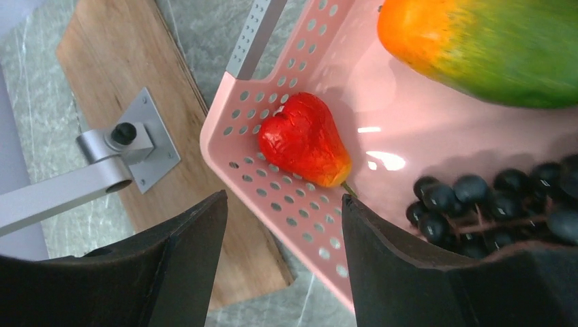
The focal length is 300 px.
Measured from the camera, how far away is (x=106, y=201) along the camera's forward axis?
474 mm

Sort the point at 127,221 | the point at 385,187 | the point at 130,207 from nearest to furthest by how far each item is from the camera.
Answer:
the point at 385,187 → the point at 130,207 → the point at 127,221

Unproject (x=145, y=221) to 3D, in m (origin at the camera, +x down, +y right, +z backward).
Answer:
(0.081, -0.203, -0.401)

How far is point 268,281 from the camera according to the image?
301 mm

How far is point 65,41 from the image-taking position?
42.6cm

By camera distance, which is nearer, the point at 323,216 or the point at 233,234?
the point at 323,216

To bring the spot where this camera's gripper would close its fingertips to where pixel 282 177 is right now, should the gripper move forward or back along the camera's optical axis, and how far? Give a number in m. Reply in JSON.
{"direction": "forward", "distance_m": 0.078}

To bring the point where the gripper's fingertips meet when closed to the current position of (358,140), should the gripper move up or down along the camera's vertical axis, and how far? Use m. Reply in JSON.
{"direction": "up", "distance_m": 0.036}

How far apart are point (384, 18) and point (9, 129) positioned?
0.85 m

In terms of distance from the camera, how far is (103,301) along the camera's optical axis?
5.5 cm

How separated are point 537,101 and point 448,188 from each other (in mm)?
65

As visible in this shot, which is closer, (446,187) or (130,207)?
(446,187)

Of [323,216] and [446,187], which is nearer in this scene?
[446,187]

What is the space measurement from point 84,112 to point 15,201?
0.22 m

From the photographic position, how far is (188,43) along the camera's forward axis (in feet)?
1.04

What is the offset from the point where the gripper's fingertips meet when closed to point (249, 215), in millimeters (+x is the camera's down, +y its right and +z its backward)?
(35, -39, -150)

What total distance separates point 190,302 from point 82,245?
59.7cm

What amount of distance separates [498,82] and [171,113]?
30.5 cm

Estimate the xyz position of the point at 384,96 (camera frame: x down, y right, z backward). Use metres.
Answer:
(-0.048, 0.066, -0.217)

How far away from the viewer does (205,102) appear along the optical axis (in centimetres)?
31.8

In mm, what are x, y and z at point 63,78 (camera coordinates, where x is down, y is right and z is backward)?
(-138, -378, -477)

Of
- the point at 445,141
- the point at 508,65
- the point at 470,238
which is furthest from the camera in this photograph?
the point at 445,141

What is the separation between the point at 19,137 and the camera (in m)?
0.67

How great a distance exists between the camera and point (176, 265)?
86mm

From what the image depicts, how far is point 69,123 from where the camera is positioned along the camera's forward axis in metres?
0.49

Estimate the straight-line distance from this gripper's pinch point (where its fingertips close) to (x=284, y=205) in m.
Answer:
0.06

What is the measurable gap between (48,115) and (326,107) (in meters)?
0.57
